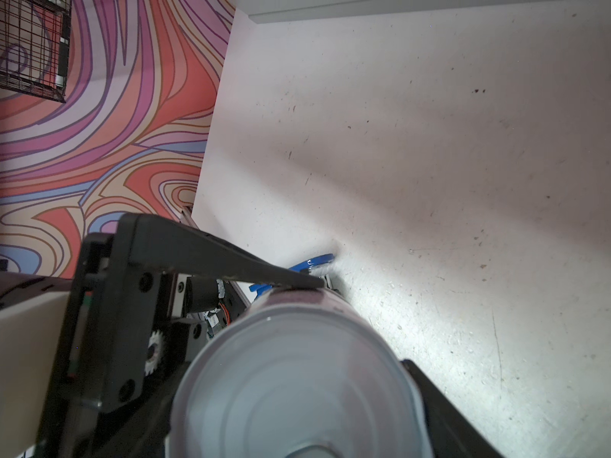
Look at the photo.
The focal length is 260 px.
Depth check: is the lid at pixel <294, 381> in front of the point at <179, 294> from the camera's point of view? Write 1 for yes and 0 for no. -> 1
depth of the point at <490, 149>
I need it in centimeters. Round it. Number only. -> 20
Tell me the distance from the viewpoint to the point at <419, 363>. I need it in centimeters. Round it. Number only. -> 23
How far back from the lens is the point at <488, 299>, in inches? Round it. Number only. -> 8
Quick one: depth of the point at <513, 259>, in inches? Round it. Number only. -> 7
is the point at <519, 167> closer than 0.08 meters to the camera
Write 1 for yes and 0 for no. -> 0
